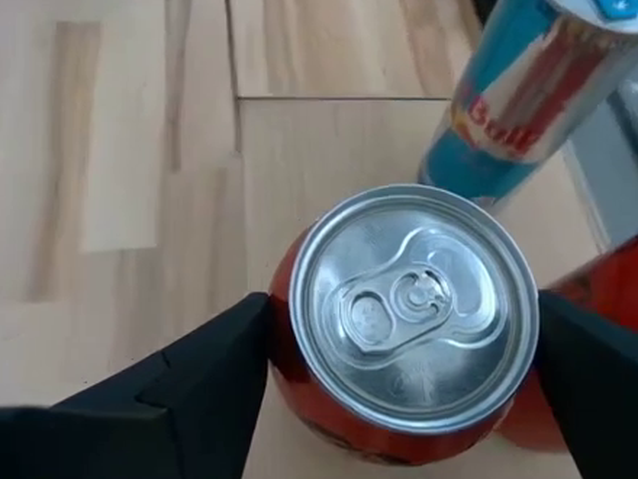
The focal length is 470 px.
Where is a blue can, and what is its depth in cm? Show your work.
Pixel: (538, 89)
Opposite edges: (487, 23), (589, 114)
Apparent span = √((589 − 487)² + (114 − 23)²) = 137 px
Actual span ≈ 4.9 cm
Distance from the camera = focal length × actual span / apparent span = 470 × 4.9 / 137 = 16.8 cm
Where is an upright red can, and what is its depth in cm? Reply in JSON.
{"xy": [400, 327], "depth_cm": 9.4}
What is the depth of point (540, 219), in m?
0.26
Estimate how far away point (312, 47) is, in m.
0.35
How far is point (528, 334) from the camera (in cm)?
9.8
